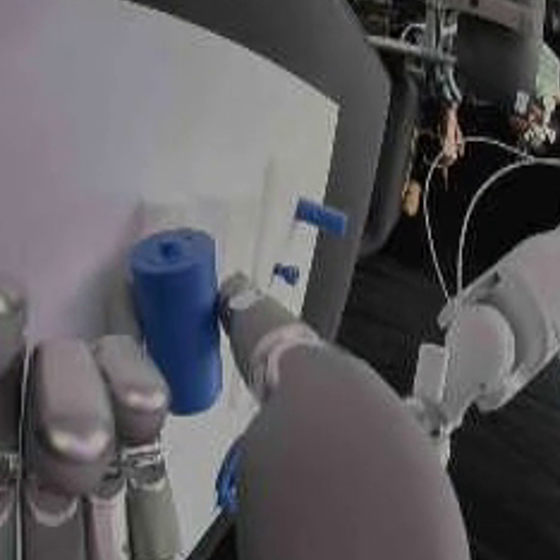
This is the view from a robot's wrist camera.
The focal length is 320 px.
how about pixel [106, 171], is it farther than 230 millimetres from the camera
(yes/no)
no

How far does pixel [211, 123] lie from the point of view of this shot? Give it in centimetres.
15.3 centimetres

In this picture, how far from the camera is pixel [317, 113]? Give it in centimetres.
28.0 centimetres

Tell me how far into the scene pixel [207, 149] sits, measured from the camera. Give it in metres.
0.154 metres

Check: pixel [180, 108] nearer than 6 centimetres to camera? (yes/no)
no

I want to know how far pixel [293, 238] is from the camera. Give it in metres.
0.292 metres

